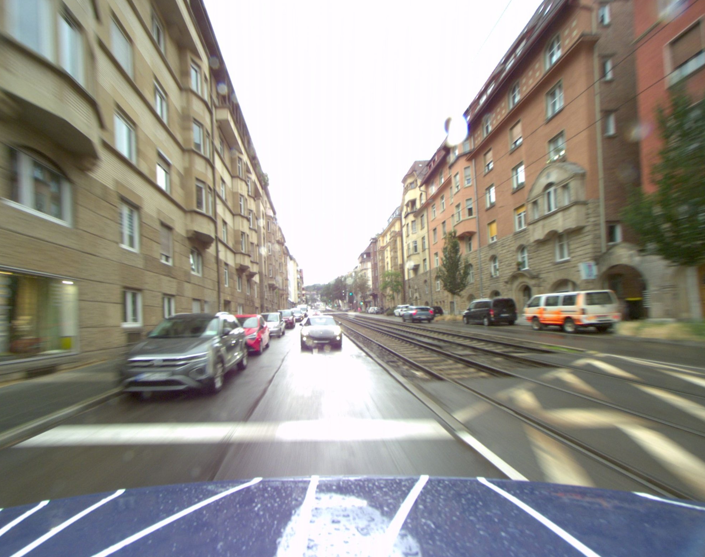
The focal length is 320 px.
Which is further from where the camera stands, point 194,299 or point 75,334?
point 194,299

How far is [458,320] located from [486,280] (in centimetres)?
637

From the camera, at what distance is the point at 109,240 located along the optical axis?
9.73 metres

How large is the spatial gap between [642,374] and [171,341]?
10.1 meters

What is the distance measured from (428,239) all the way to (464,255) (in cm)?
1172

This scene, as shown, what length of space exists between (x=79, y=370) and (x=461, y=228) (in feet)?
114

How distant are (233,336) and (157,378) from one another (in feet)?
8.96

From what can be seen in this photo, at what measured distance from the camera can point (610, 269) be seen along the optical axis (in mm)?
20214

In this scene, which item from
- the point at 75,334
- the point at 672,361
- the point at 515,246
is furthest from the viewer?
the point at 515,246

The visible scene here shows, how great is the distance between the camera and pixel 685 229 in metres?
12.1

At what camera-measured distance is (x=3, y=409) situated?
4.69 metres

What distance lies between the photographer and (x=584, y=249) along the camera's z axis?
21.7 meters

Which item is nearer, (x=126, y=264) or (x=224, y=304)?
(x=126, y=264)

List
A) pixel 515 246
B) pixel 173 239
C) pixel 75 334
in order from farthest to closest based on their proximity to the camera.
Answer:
pixel 515 246
pixel 173 239
pixel 75 334

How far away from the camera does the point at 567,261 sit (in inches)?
906

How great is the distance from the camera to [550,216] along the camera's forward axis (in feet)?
78.3

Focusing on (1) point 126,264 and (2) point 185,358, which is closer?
(2) point 185,358

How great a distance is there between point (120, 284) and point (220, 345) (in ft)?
21.1

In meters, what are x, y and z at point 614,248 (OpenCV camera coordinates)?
(14.11, -1.48, 19.83)

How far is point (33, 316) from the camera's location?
7.12 m

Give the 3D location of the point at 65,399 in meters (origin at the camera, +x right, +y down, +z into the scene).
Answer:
(-5.48, 2.29, 5.36)

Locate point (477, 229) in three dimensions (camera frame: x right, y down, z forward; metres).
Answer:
(12.12, -4.58, 34.66)

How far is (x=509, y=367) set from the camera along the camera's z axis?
907 cm
